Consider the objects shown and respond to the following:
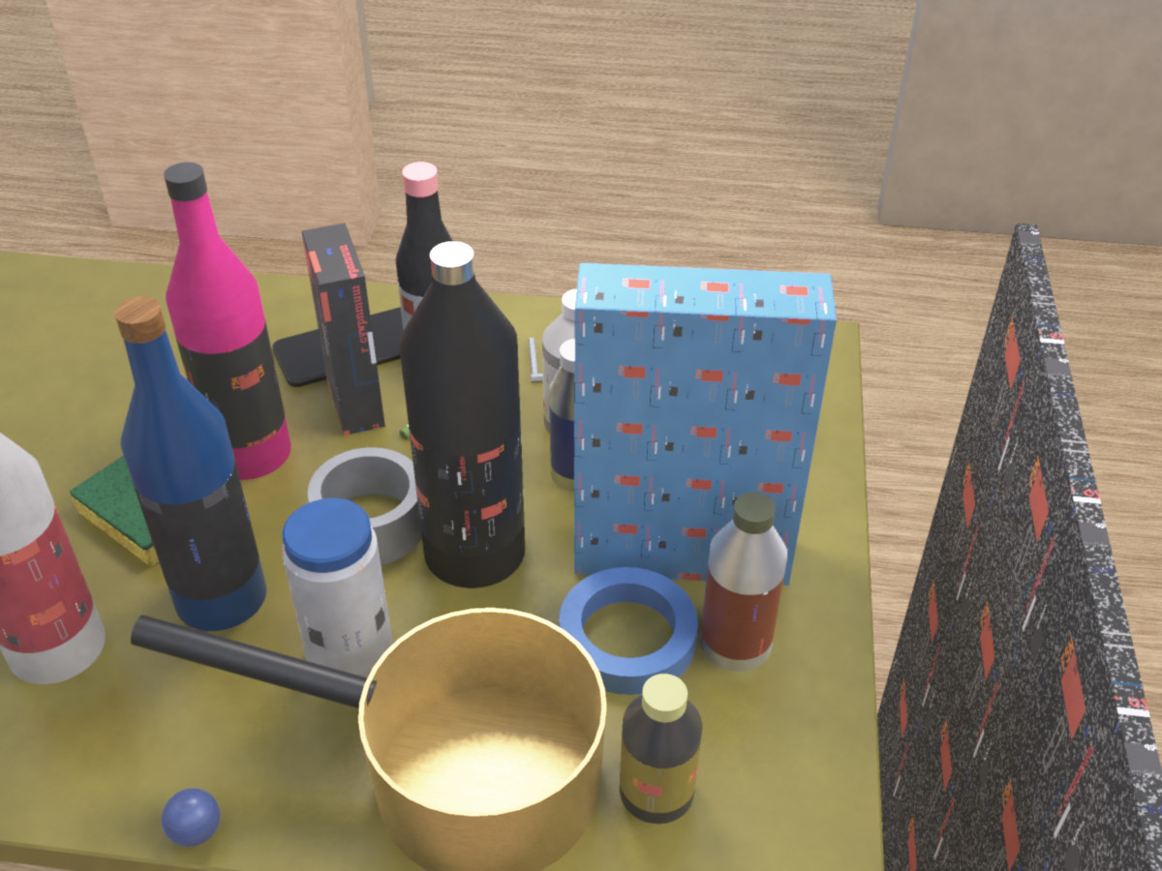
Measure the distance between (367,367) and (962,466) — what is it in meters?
0.662

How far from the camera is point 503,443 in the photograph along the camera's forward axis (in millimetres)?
984

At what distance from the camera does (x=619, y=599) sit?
1.068m

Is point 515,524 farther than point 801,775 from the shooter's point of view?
Yes

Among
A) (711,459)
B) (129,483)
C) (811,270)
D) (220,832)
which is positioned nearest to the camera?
(220,832)

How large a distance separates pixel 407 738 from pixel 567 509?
271 mm

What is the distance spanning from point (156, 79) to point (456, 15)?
126.3 centimetres

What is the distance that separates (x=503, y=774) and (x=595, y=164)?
230.4 cm

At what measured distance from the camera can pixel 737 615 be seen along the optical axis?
0.972 m

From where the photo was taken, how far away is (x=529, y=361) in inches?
51.11

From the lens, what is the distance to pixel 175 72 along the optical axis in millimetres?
2569

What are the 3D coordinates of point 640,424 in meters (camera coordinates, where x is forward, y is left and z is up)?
(0.969, -0.045, 0.008)

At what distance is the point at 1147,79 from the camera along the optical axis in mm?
2569

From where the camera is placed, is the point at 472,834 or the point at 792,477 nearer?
the point at 472,834

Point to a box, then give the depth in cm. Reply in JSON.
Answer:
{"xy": [691, 407], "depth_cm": 95.4}

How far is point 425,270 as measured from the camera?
3.831ft

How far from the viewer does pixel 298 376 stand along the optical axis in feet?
4.154

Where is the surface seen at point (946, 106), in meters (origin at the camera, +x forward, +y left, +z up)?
(2.664, -0.760, 0.684)
